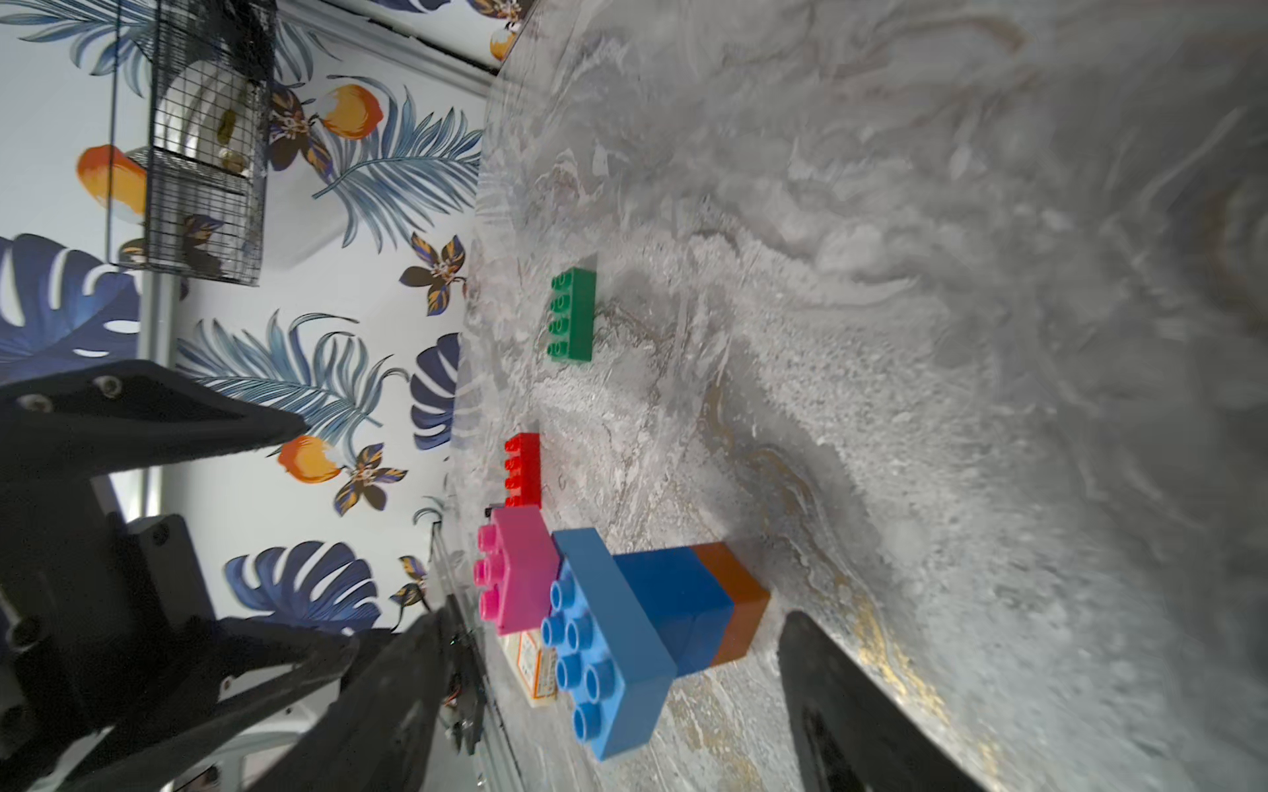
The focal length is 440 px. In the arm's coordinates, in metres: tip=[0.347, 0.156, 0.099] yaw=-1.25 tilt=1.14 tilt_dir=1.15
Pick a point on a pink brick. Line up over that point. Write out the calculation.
Pink brick: at (517, 570)
Spot straight below the gripper: (865, 591)
Gap right in the image ≈ -0.070 m
Gap up in the image ≈ 0.003 m
Image right, in the arm's axes = (cos(yaw), sin(yaw)) = (cos(-1.25), sin(-1.25)) = (0.315, -0.949)
Image up, in the arm's axes = (-sin(yaw), cos(yaw)) = (0.949, 0.315)
Move = gap right * image right + gap up * image up = -0.070 * (0.315, -0.949) + 0.003 * (0.949, 0.315) = (-0.019, 0.067) m
Target = tip + move = (0.347, 0.156) + (-0.019, 0.067) = (0.328, 0.223) m
Length of the move = sqrt((-0.019)^2 + 0.067^2) = 0.070 m
Lined up before the move (within 0.02 m)? 0.070 >= 0.02, so no
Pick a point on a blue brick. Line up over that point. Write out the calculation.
Blue brick: at (614, 669)
Spot straight below the gripper: (865, 591)
Gap right in the image ≈ -0.033 m
Gap up in the image ≈ -0.019 m
Image right, in the arm's axes = (cos(yaw), sin(yaw)) = (cos(-1.25), sin(-1.25)) = (0.315, -0.949)
Image up, in the arm's axes = (-sin(yaw), cos(yaw)) = (0.949, 0.315)
Move = gap right * image right + gap up * image up = -0.033 * (0.315, -0.949) + (-0.019) * (0.949, 0.315) = (-0.028, 0.025) m
Target = tip + move = (0.347, 0.156) + (-0.028, 0.025) = (0.319, 0.181) m
Length of the move = sqrt((-0.028)^2 + 0.025^2) = 0.038 m
Lined up before the move (within 0.02 m)? 0.038 >= 0.02, so no
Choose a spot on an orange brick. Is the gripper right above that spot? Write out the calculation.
Orange brick: at (746, 592)
Spot straight below the gripper: (865, 591)
Gap right in the image ≈ -0.042 m
Gap up in the image ≈ -0.007 m
Image right, in the arm's axes = (cos(yaw), sin(yaw)) = (cos(-1.25), sin(-1.25)) = (0.315, -0.949)
Image up, in the arm's axes = (-sin(yaw), cos(yaw)) = (0.949, 0.315)
Move = gap right * image right + gap up * image up = -0.042 * (0.315, -0.949) + (-0.007) * (0.949, 0.315) = (-0.020, 0.038) m
Target = tip + move = (0.347, 0.156) + (-0.020, 0.038) = (0.327, 0.194) m
Length of the move = sqrt((-0.020)^2 + 0.038^2) = 0.043 m
Lined up (within 0.02 m)? 0.043 >= 0.02, so no
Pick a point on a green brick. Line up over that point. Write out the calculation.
Green brick: at (570, 328)
Spot straight below the gripper: (865, 591)
Gap right in the image ≈ -0.191 m
Gap up in the image ≈ 0.134 m
Image right, in the arm's axes = (cos(yaw), sin(yaw)) = (cos(-1.25), sin(-1.25)) = (0.315, -0.949)
Image up, in the arm's axes = (-sin(yaw), cos(yaw)) = (0.949, 0.315)
Move = gap right * image right + gap up * image up = -0.191 * (0.315, -0.949) + 0.134 * (0.949, 0.315) = (0.067, 0.223) m
Target = tip + move = (0.347, 0.156) + (0.067, 0.223) = (0.414, 0.379) m
Length of the move = sqrt(0.067^2 + 0.223^2) = 0.233 m
Lined up before the move (within 0.02 m)? 0.233 >= 0.02, so no
